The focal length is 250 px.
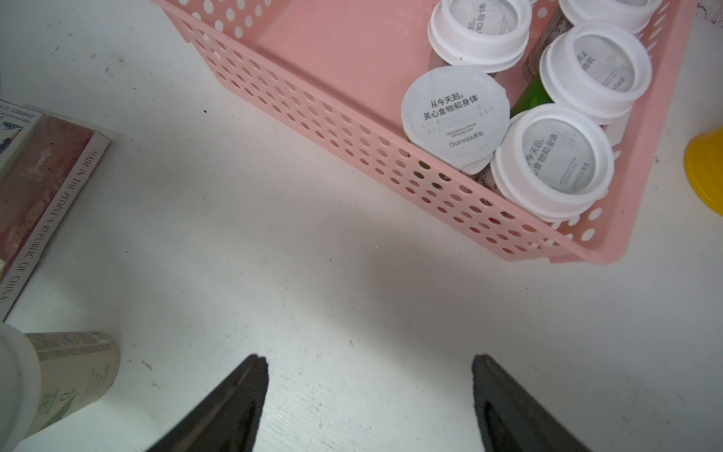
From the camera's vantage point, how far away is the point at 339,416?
0.611 ft

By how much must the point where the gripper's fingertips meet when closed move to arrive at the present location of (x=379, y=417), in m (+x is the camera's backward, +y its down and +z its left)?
(-0.092, 0.082, -0.011)

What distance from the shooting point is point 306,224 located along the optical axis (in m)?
0.219

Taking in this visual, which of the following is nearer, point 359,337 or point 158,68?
point 359,337

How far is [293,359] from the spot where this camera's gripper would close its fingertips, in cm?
12.1

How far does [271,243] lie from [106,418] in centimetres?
15.9

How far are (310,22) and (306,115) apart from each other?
0.144m

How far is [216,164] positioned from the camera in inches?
9.01

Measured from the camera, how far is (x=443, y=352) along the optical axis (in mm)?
200

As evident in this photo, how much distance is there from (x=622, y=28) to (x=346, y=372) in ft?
1.041

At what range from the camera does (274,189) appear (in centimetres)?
22.6

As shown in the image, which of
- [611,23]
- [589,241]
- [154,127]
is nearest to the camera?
[589,241]

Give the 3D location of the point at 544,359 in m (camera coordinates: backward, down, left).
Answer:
(-0.202, 0.100, -0.145)

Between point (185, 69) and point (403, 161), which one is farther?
point (185, 69)

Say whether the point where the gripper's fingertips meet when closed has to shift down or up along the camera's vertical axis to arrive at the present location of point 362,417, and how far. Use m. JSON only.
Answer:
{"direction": "down", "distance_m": 0.082}

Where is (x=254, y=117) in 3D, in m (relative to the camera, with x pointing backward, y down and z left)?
(-0.242, -0.096, 0.104)

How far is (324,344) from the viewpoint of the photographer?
19.7 centimetres

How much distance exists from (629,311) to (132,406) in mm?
398

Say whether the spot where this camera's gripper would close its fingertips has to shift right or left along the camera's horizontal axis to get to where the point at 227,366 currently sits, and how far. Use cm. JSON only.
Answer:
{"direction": "left", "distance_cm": 10.3}

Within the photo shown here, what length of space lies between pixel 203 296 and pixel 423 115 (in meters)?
0.210

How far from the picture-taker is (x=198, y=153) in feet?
0.757

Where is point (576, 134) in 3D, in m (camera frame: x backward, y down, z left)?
(-0.163, -0.055, -0.138)

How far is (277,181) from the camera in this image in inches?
8.96

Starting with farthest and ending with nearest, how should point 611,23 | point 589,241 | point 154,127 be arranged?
point 154,127 > point 611,23 > point 589,241

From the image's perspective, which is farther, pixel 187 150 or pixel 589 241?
pixel 187 150

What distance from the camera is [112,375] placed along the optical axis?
183 mm

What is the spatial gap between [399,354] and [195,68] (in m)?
0.314
